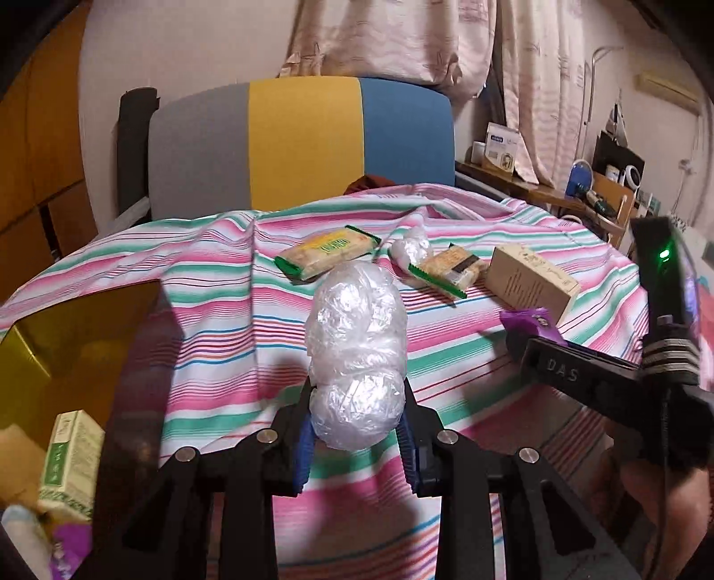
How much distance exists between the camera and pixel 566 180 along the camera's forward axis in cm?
122.7

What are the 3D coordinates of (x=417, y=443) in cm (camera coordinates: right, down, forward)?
(1.9, 4.0, 7.5)

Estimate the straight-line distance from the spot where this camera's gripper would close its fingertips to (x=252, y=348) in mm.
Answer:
88

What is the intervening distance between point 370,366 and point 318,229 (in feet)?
1.009

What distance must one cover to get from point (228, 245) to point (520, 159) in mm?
1322

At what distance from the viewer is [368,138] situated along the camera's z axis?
78.4 cm

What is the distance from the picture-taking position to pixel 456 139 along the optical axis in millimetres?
1131

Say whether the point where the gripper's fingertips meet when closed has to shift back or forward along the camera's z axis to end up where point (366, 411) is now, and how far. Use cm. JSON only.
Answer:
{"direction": "back", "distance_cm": 4.1}

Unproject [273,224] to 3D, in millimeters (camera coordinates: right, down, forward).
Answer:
(-114, -124, 359)

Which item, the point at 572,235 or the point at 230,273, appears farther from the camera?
the point at 572,235

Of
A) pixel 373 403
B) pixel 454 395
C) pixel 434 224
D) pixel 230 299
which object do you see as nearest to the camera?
pixel 373 403

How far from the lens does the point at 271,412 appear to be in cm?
13.9

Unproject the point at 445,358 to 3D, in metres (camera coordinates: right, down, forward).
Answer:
(0.066, 0.033, 0.190)

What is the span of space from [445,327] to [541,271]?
0.119m

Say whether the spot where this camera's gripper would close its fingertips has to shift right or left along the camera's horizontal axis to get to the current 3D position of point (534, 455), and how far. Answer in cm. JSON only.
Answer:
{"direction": "right", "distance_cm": 5.3}

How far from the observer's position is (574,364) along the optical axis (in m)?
0.098

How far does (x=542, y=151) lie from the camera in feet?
3.292

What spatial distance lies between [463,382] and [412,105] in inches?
39.73

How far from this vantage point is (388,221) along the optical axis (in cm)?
38.8

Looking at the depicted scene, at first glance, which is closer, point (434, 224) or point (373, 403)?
point (373, 403)

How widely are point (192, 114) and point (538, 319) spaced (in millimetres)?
1040

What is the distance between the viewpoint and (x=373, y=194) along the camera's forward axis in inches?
17.98

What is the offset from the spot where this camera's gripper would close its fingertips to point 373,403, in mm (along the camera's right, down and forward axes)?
(7, -4, -40)

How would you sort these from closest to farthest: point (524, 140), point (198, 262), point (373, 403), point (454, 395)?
point (373, 403), point (454, 395), point (198, 262), point (524, 140)

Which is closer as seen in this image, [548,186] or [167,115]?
[167,115]

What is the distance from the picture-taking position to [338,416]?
3.52 inches

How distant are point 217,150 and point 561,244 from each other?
3.201 ft
